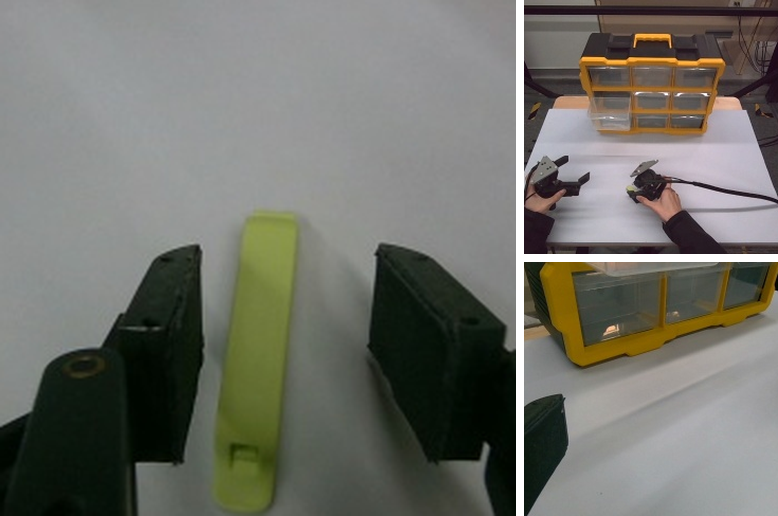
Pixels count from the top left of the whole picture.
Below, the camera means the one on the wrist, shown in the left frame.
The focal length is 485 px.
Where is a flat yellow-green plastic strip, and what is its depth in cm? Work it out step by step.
Position in the image: (257, 355)
Endpoints: (226, 358), (286, 365)
Apparent size = √((286 - 226)² + (365 - 358)²) = 60 px
Actual size ≈ 1.3 cm
Depth = focal length · actual size / apparent size = 485 · 1.3 / 60 = 10.5 cm
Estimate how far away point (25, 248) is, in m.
0.127
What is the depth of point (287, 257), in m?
0.111
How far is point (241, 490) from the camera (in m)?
0.098
